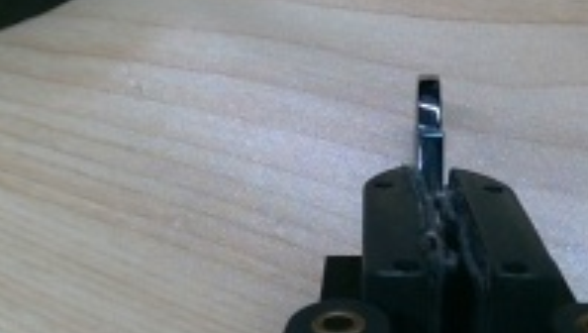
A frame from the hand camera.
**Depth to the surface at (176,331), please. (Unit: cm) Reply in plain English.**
The camera sees the surface at (176,331) at a depth of 12.0 cm.

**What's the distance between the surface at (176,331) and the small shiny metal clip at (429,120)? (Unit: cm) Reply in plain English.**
Taking depth into account, the surface at (176,331) and the small shiny metal clip at (429,120) are 5.9 cm apart.

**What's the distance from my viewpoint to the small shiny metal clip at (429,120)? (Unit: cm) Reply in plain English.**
From the lens, the small shiny metal clip at (429,120) is about 11.0 cm away.

